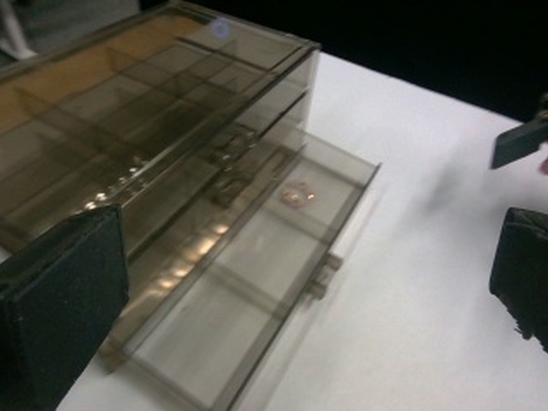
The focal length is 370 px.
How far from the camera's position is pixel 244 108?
0.698 ft

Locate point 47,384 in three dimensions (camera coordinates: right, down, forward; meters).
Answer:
(-0.037, 0.030, 0.061)

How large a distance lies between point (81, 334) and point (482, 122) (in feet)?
1.501

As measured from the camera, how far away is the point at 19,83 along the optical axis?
8.73 inches

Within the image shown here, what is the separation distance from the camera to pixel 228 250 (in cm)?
26.6

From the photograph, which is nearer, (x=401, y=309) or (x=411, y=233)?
(x=401, y=309)

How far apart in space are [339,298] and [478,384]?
96mm

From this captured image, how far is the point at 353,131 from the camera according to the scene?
38.1 cm

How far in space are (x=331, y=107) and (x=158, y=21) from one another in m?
0.193

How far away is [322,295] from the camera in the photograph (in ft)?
0.775

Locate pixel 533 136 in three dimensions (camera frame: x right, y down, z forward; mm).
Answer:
(180, -48, 256)

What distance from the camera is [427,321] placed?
24.8 centimetres

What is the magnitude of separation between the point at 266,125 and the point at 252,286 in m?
0.108

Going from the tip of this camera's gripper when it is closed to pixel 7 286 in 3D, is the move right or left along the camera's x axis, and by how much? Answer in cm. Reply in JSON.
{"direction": "left", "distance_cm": 5.0}

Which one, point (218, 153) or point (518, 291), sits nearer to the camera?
point (518, 291)

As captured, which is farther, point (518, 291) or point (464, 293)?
point (464, 293)

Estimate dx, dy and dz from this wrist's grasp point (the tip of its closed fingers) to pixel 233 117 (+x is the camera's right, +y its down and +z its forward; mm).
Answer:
(-32, -56, 91)

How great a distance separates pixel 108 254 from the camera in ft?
0.255

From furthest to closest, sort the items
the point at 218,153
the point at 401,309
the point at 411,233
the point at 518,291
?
1. the point at 411,233
2. the point at 401,309
3. the point at 218,153
4. the point at 518,291

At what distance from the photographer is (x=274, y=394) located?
0.680 ft

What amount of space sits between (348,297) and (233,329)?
0.081 meters

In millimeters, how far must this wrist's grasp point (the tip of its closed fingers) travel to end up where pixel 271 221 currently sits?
175

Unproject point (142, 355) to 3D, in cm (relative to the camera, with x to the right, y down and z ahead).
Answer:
(-7.5, 8.6, 21.2)

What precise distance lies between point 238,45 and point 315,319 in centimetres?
21.5

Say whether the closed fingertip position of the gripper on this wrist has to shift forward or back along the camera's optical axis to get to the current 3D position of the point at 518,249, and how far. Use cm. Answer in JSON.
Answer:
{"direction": "back", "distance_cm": 3.6}

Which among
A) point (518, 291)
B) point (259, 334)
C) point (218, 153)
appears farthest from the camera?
point (259, 334)

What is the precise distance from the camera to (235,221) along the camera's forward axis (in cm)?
26.7
